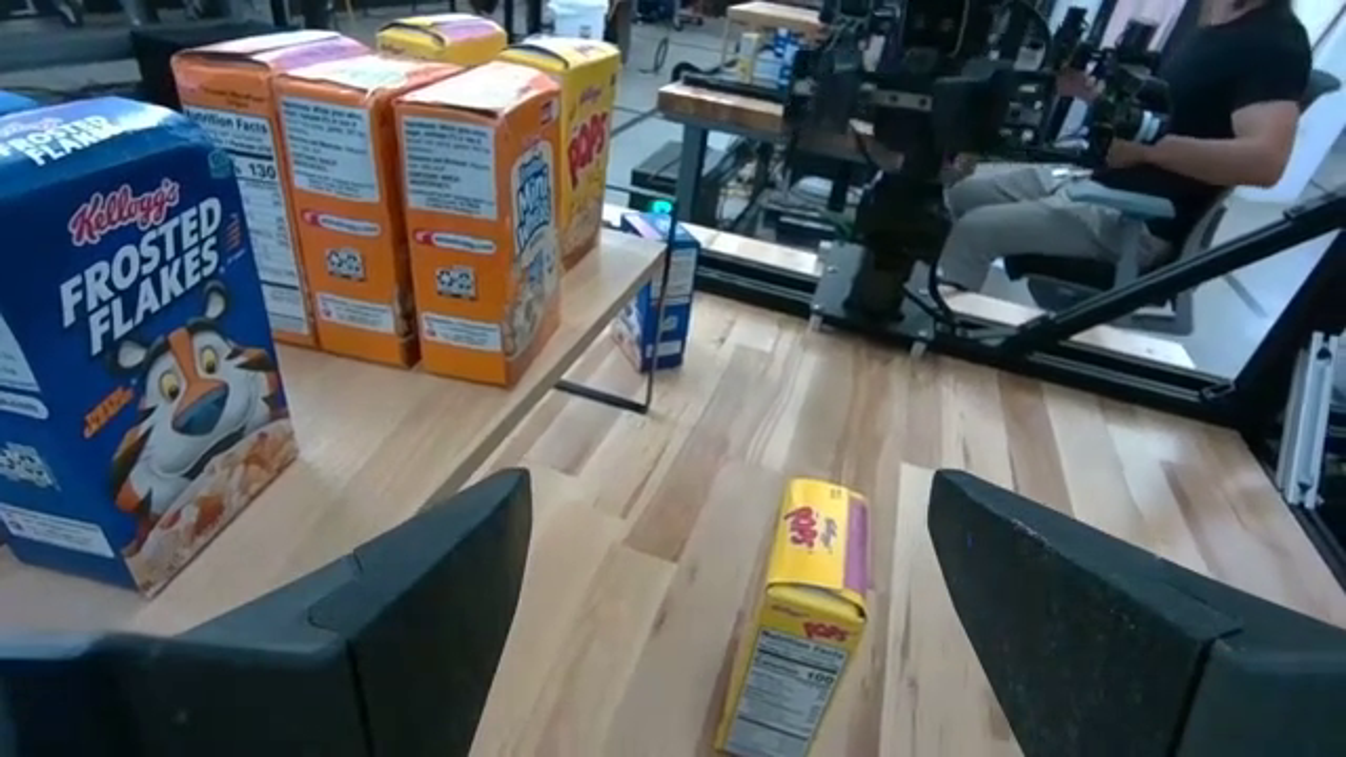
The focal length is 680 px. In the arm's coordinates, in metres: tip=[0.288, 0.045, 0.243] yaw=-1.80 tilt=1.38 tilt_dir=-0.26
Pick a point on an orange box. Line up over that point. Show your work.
Orange box: pixel (478, 123)
Where the gripper would land: below the image
Gap right in the image ≈ -0.085 m
Gap up in the image ≈ 0.173 m
Image right, in the arm's axes = (cos(yaw), sin(yaw)) = (cos(-1.80), sin(-1.80)) = (-0.227, -0.974)
Image up, in the arm's axes = (-sin(yaw), cos(yaw)) = (0.974, -0.227)
Move = gap right * image right + gap up * image up = -0.085 * (-0.227, -0.974) + 0.173 * (0.974, -0.227) = (0.188, 0.044) m
New position = tip + move = (0.288, 0.045) + (0.188, 0.044) = (0.476, 0.089) m
Length of the move = sqrt(0.188^2 + 0.044^2) = 0.193 m
Lined up to begin with (within 0.02 m)? 0.193 >= 0.02, so no
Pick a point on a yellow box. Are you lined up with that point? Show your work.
Yellow box: pixel (581, 62)
Where the gripper would land: below the image
Gap right in the image ≈ -0.063 m
Gap up in the image ≈ 0.306 m
Image right, in the arm's axes = (cos(yaw), sin(yaw)) = (cos(-1.80), sin(-1.80)) = (-0.227, -0.974)
Image up, in the arm's axes = (-sin(yaw), cos(yaw)) = (0.974, -0.227)
Move = gap right * image right + gap up * image up = -0.063 * (-0.227, -0.974) + 0.306 * (0.974, -0.227) = (0.312, -0.008) m
New position = tip + move = (0.288, 0.045) + (0.312, -0.008) = (0.600, 0.037) m
Length of the move = sqrt(0.312^2 + (-0.008)^2) = 0.312 m
Lined up (within 0.02 m)? 0.312 >= 0.02, so no
